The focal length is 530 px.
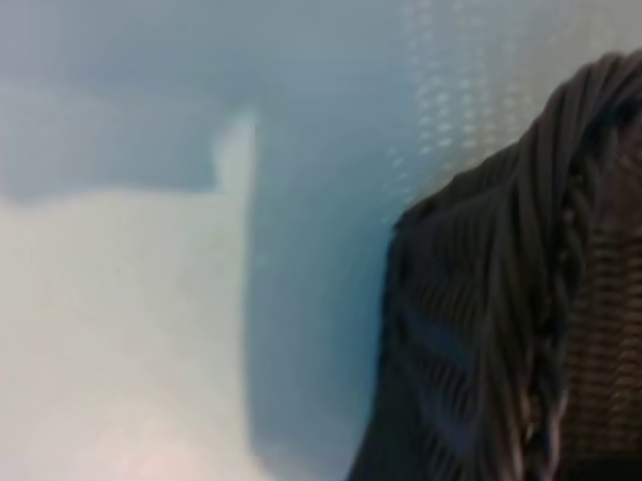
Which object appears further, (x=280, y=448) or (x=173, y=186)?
(x=280, y=448)

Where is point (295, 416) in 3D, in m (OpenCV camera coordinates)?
(-0.010, 0.067, 0.206)

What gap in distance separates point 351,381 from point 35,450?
0.111 meters

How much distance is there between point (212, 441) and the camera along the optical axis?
193 millimetres

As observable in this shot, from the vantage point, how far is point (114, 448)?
7.03 inches

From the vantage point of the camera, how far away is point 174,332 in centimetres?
17.8

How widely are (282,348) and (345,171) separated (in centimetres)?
6.9

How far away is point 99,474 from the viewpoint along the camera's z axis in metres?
0.179

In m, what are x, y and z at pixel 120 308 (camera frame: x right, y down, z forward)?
(-0.063, 0.021, 0.169)

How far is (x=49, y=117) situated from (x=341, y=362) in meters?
0.132

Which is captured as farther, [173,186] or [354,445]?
[354,445]

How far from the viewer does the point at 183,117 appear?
166 mm

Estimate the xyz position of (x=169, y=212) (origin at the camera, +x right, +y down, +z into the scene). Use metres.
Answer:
(-0.048, -0.009, 0.169)

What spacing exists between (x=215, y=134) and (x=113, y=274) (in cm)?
5.4

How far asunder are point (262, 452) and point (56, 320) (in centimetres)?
9.0

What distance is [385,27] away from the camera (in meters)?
0.190

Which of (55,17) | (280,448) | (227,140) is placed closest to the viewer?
(55,17)

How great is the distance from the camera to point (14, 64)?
0.144 meters

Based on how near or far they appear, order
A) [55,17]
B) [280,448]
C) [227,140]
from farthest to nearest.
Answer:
1. [280,448]
2. [227,140]
3. [55,17]

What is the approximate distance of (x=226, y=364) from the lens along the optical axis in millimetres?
189

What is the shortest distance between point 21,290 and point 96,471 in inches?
2.60

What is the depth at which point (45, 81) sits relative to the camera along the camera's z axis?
0.149m
